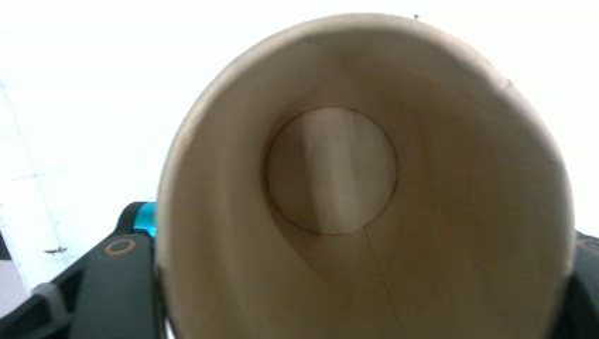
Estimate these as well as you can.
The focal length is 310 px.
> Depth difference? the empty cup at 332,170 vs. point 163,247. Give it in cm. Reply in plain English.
About 7.5 centimetres.
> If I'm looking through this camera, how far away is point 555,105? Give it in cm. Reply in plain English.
Its depth is about 12.1 centimetres.
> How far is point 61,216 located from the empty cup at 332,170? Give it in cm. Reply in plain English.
Just about 12.2 centimetres.
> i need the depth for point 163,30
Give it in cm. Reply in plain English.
About 12.1 centimetres.
